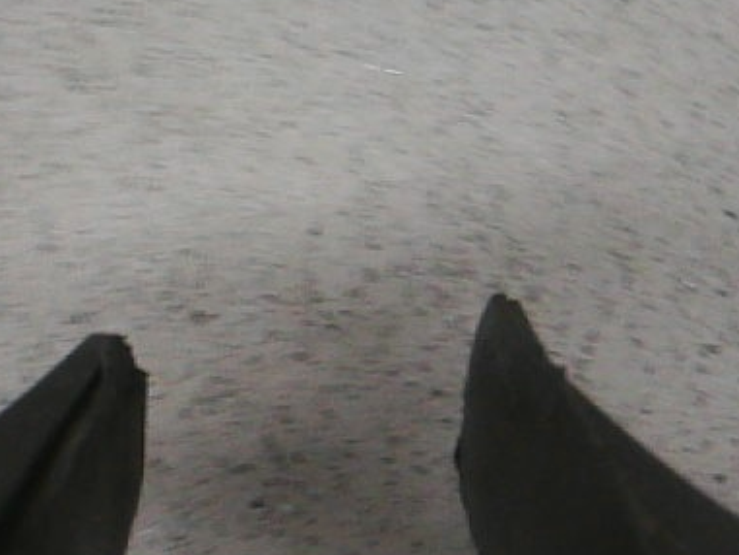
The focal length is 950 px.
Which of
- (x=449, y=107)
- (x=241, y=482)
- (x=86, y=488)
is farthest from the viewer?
(x=449, y=107)

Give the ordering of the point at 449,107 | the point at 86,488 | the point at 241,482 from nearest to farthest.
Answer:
1. the point at 86,488
2. the point at 241,482
3. the point at 449,107

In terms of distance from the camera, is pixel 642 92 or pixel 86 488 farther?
pixel 642 92

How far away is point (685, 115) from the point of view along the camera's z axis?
27.1cm

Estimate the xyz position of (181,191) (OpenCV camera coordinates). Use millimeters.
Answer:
(-54, -25, 268)

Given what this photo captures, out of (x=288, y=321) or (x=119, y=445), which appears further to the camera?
(x=288, y=321)

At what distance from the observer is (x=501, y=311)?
0.418 ft

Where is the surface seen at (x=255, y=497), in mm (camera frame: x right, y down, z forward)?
(-30, 56, 250)

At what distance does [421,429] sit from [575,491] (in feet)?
0.524

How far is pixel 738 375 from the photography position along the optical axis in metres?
0.256

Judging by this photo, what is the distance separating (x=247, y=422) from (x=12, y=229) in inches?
3.42

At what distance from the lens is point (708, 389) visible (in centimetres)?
25.5

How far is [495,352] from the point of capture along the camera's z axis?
121mm

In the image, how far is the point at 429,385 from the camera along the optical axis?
0.256m

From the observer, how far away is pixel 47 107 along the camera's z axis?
0.899 ft

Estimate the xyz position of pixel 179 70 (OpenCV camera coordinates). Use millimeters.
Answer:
(-56, -61, 276)

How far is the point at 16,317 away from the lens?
0.261m

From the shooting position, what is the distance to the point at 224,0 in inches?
11.05

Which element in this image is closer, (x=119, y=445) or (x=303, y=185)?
(x=119, y=445)

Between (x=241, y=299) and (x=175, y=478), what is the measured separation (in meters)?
0.049

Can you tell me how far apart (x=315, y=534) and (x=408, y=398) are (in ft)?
0.136

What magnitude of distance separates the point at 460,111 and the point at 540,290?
56mm

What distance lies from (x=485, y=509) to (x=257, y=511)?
139mm
